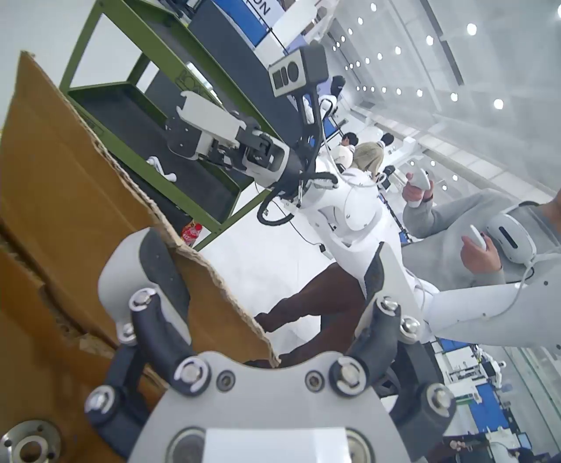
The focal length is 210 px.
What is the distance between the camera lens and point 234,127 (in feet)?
0.624

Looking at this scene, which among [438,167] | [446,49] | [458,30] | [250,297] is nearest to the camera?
[250,297]

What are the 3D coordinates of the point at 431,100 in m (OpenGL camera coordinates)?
(4.235, 3.553, -5.267)

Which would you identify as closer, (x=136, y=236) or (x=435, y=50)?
(x=136, y=236)

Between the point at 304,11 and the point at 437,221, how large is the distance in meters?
6.147

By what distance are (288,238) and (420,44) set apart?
232.56 inches

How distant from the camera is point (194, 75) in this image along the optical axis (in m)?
0.528

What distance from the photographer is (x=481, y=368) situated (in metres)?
3.810

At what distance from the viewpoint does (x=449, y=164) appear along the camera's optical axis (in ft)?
16.361

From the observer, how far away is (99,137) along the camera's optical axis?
0.625m

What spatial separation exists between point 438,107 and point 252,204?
7.162 meters

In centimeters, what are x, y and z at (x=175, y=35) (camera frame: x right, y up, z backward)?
(-36.3, 73.1, -72.0)

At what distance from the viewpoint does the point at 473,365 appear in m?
3.916

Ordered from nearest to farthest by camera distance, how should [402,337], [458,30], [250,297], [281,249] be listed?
1. [402,337]
2. [250,297]
3. [281,249]
4. [458,30]

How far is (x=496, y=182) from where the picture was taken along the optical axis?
4.024m

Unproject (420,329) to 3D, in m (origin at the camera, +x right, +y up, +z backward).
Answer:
(0.057, -0.037, -0.078)

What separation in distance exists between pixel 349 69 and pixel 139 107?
24.426 feet

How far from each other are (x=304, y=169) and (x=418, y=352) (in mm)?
219

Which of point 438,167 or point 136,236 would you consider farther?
point 438,167

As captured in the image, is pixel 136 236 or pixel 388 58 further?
pixel 388 58

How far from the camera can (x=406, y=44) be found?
468.4 centimetres

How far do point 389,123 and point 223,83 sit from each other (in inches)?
282.99

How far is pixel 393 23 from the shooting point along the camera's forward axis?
15.029ft
